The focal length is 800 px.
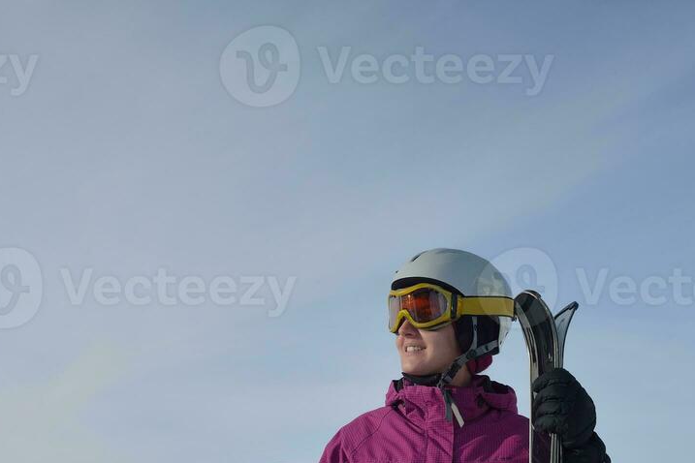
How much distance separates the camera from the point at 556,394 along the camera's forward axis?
10.3 ft

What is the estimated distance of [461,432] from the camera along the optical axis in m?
3.56

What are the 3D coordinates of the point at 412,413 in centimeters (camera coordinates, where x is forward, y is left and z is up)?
(374, -31, -88)

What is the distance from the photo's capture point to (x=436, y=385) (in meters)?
3.70

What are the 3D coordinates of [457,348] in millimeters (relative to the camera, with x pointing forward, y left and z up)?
(3847, -535, -585)

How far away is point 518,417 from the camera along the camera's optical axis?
3.66m

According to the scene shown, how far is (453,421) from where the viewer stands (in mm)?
3537

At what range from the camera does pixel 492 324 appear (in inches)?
154

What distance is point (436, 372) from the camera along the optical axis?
12.5 ft

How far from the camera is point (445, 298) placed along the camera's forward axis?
391cm

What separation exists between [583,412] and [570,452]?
23 cm

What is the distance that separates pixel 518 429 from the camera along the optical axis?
3.56 metres

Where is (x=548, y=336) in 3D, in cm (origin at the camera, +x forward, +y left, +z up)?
(380, -96, -52)
